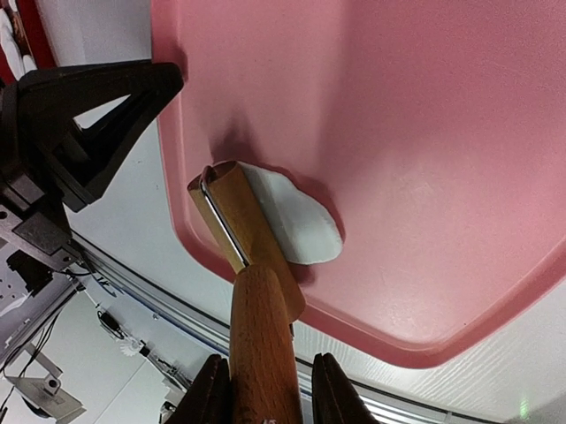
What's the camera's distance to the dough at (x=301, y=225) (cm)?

17.0 cm or so.

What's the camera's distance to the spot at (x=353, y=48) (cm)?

9.9 cm or so.

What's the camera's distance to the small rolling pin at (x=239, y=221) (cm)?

15.2 cm or so.

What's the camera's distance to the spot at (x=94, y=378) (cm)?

135.5 cm or so.

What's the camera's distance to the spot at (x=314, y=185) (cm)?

14.9 cm or so.

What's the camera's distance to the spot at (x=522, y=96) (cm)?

7.7 cm or so.

